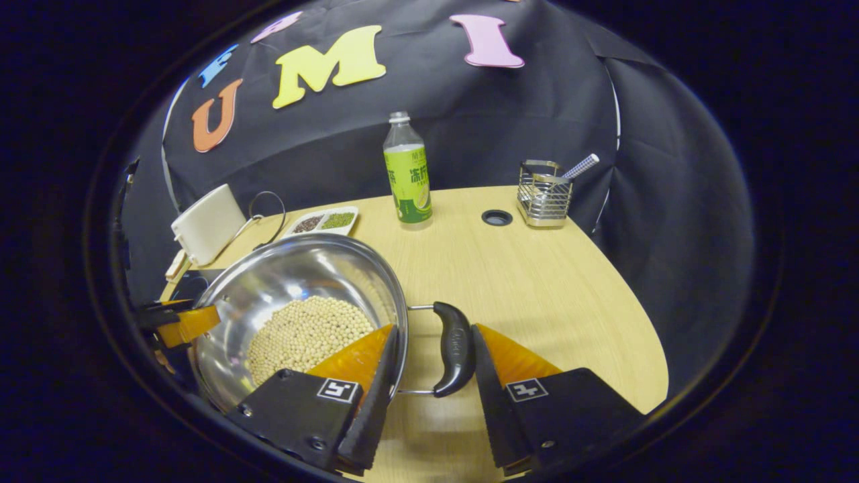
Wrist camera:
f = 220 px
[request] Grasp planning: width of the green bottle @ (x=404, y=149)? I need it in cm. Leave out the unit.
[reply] 5.8
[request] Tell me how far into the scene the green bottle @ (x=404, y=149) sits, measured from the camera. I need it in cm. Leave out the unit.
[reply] 27.6
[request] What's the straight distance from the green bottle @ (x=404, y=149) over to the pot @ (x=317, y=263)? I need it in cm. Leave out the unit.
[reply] 20.8
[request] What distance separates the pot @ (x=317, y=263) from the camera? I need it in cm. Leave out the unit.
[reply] 22.5
